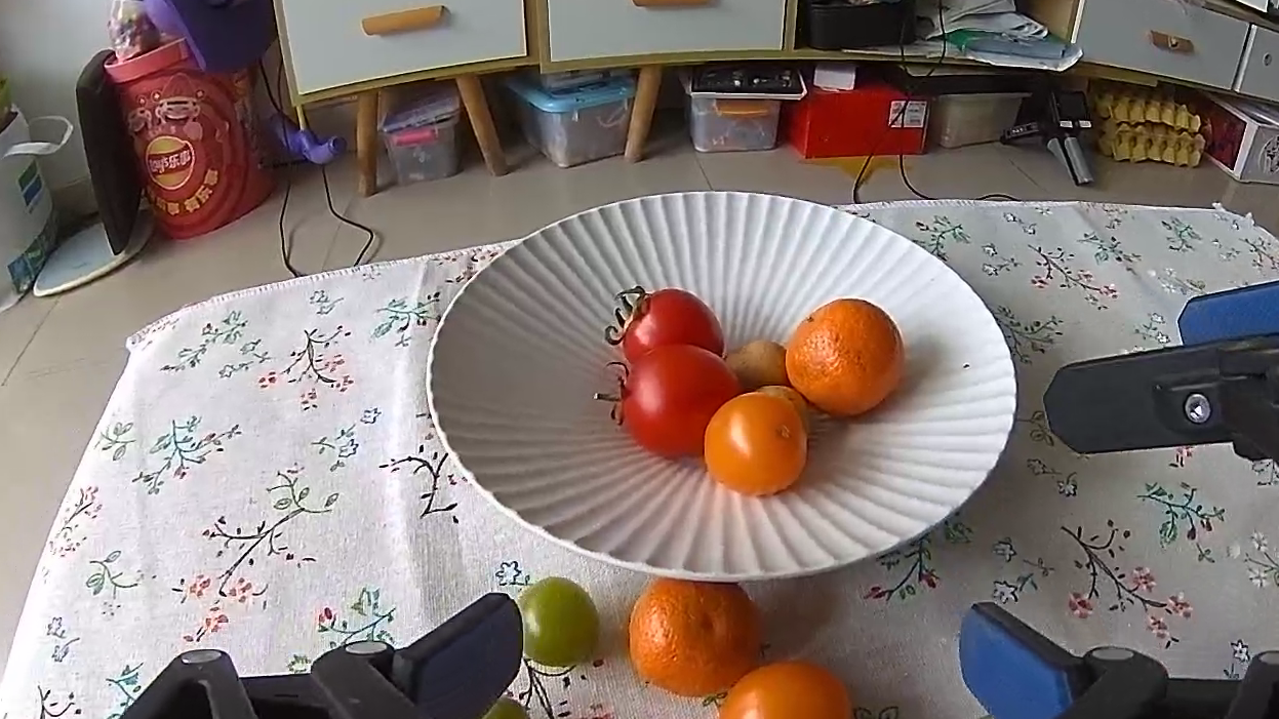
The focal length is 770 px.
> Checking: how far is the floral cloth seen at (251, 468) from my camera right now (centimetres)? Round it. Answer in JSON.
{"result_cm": 26}
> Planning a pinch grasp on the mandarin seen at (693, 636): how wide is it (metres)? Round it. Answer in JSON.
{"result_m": 0.04}
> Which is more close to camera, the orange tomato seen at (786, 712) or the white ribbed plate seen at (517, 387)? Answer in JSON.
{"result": "orange tomato"}
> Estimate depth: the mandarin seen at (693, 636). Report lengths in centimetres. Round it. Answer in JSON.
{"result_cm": 20}
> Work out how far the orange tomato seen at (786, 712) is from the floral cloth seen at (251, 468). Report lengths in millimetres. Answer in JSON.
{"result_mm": 231}
